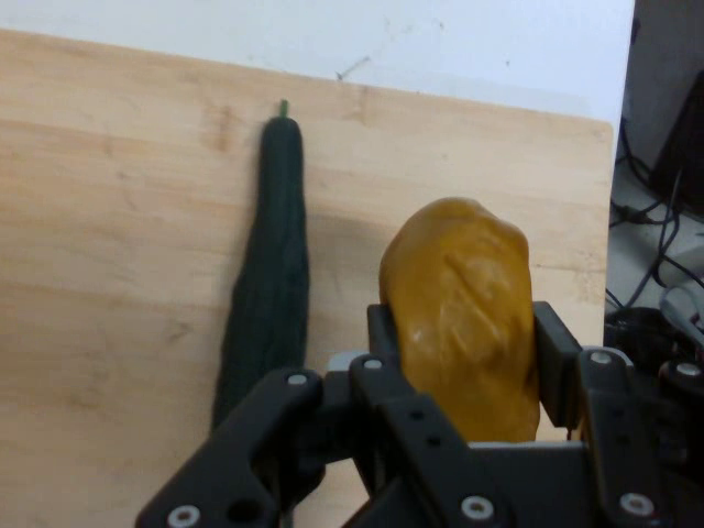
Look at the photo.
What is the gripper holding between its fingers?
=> It is holding a lumpy, shiny, yellow-brown object.
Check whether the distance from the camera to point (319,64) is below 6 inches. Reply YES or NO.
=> NO
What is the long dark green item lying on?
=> It is lying on a light wooden board.
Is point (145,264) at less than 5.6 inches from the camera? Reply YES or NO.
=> NO
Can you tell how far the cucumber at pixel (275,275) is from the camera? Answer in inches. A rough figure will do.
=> 11
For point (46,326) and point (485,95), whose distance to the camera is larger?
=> point (485,95)
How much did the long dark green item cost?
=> Can't tell from the photo.
